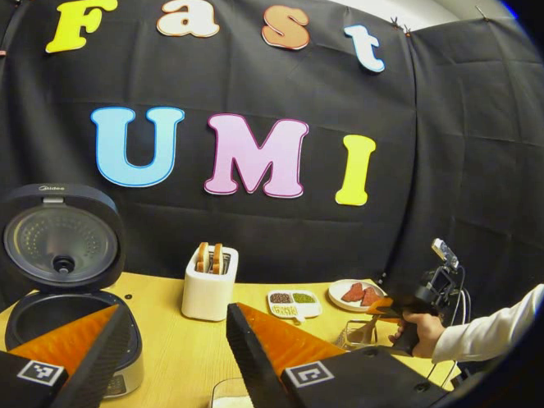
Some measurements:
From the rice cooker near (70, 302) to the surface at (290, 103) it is 0.930 m.
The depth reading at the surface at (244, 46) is 0.831 m.
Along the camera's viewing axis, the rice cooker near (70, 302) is 0.359 m out.
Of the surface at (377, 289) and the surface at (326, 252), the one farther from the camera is the surface at (326, 252).
